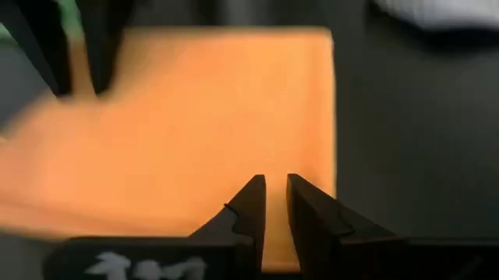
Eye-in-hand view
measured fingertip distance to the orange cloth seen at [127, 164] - 9 cm
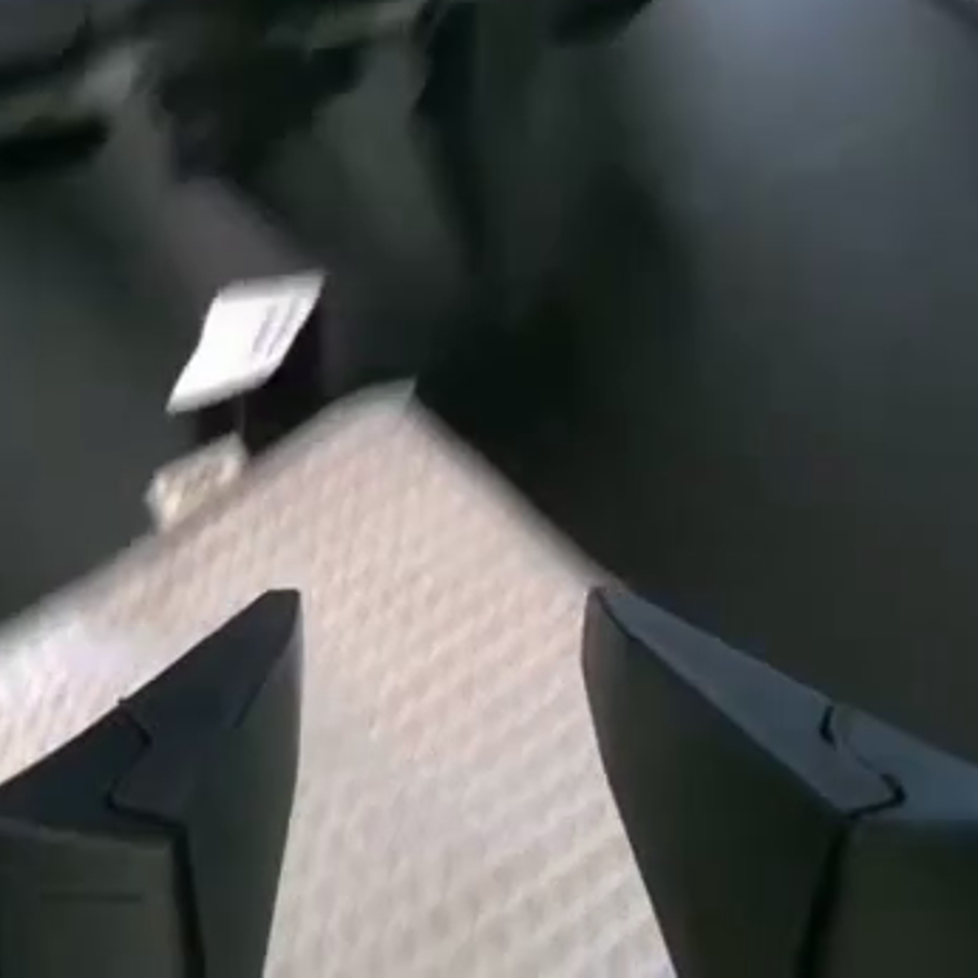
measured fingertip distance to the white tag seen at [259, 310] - 19 cm
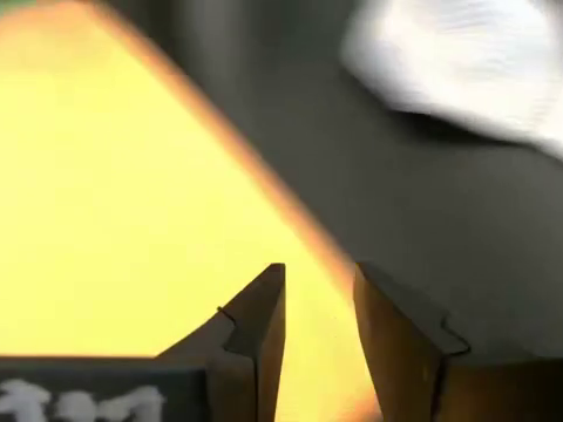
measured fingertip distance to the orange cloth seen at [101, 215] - 13 cm
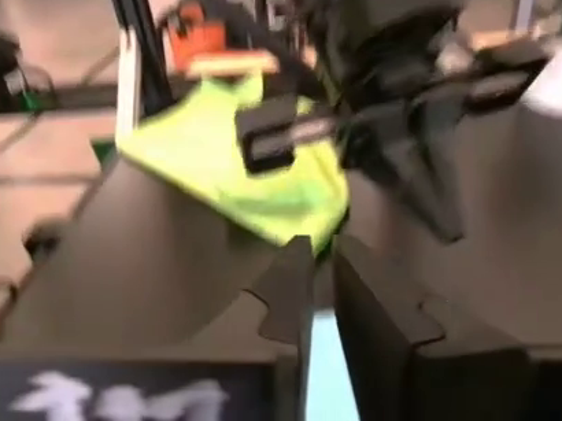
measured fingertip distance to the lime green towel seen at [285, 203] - 26 cm
